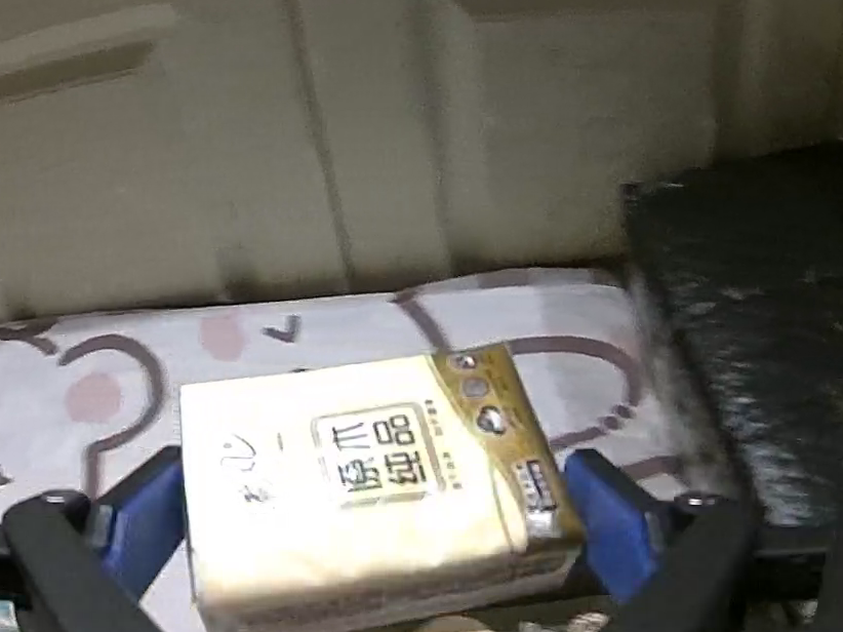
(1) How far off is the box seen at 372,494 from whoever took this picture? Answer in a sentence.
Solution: The depth of the box seen at 372,494 is 117 mm.
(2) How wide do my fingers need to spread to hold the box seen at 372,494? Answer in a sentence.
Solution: Width-wise, the box seen at 372,494 comes in at 60 mm.
